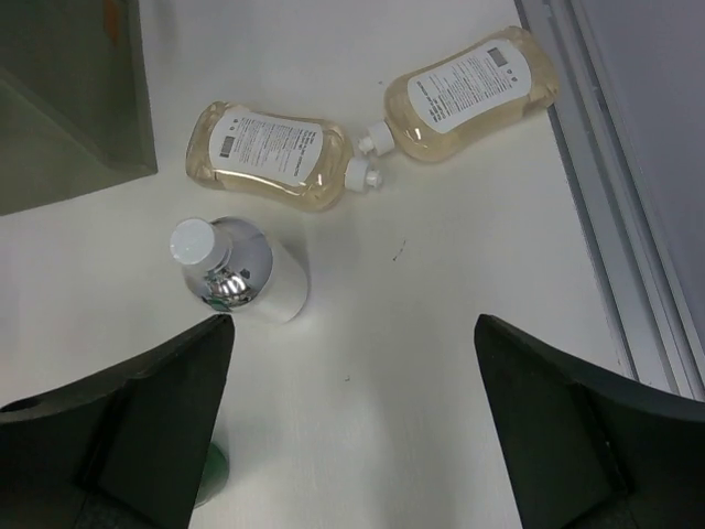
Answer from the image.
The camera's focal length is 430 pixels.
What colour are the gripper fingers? The gripper fingers are black.
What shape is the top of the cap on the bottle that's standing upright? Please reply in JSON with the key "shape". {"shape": "round"}
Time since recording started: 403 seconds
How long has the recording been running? 403 seconds
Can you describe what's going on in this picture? Two clear bottles of pale yellowish liquid lie on a white surface with their caps close together, and a shiny silver and white bottle stands nearby. A greenish-grey box-like object is in the upper left corner, and a metal rail runs along the right side. Two dark gripper fingers reach in from the lower edges, with part of something green visible by the left one.
Depth-wise, how much farther is the surface at [624, 219] than the silver bottle at [236, 270]? 10.9 cm
